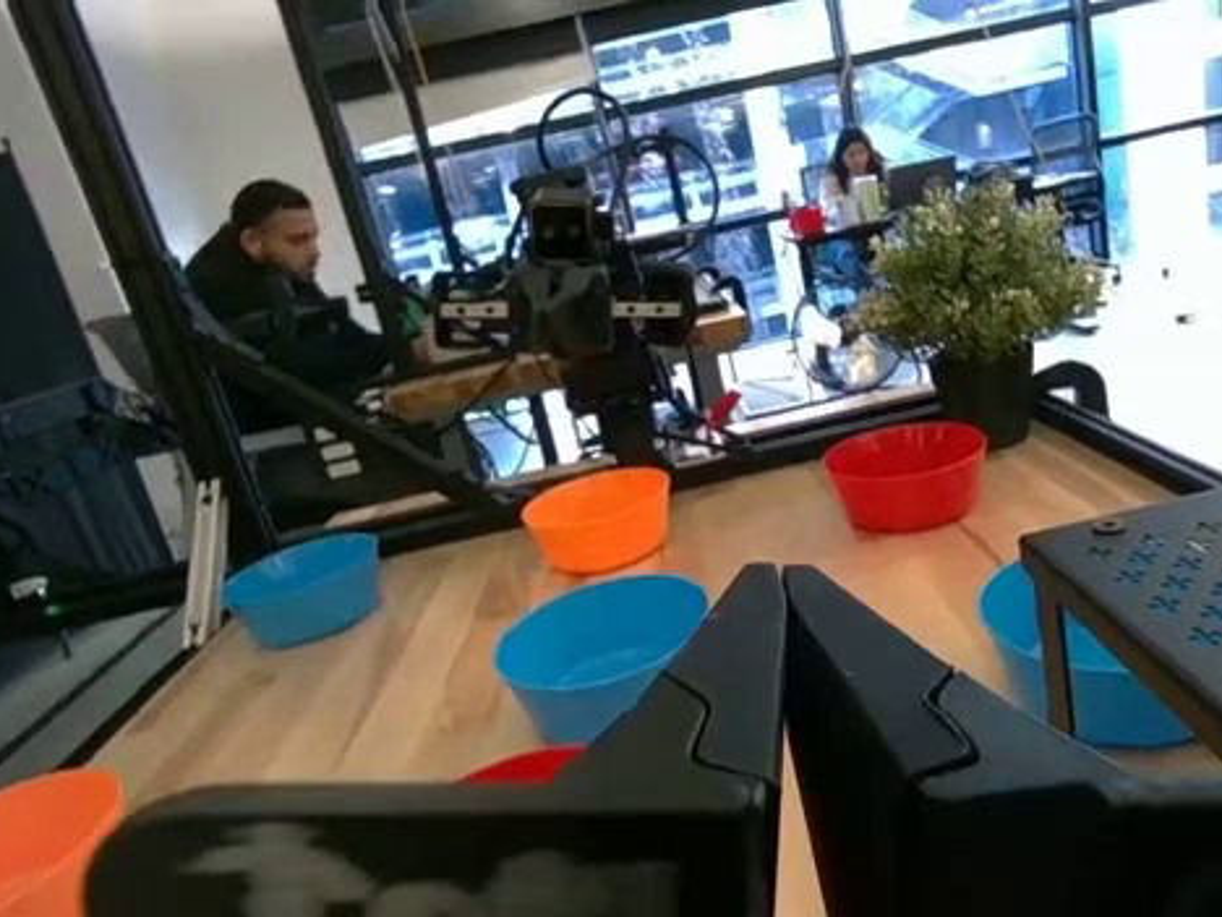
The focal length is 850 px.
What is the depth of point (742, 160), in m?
4.317
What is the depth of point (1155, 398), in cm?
327.4
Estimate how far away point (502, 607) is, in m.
0.619
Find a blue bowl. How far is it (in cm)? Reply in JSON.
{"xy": [583, 654], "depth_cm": 49.7}
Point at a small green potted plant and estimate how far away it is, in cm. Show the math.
Pixel: (985, 283)
Edge pixels: (932, 380), (1023, 204)
Size in pixels = √((1023 - 932)² + (380 - 204)²) = 198 px
True size ≈ 15.2 cm
Distance = focal length × true size / size in pixels = 850 × 15.2 / 198 = 65.3 cm
